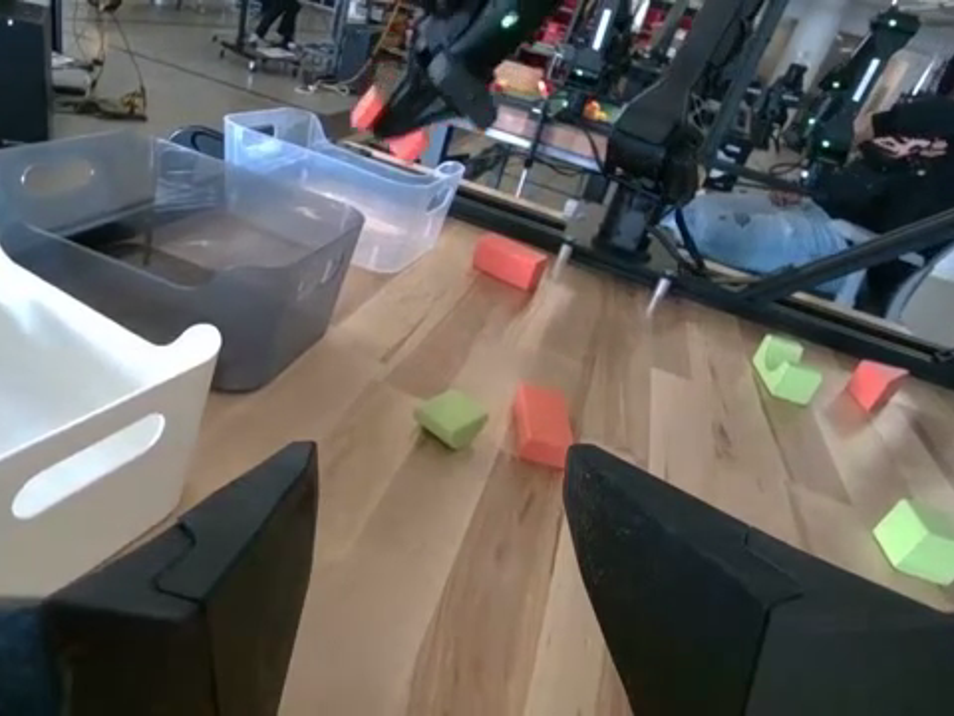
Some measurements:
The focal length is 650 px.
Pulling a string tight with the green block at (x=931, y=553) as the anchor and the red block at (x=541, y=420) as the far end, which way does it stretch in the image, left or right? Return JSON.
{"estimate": "left"}
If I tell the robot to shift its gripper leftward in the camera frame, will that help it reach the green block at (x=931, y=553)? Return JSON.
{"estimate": "no"}
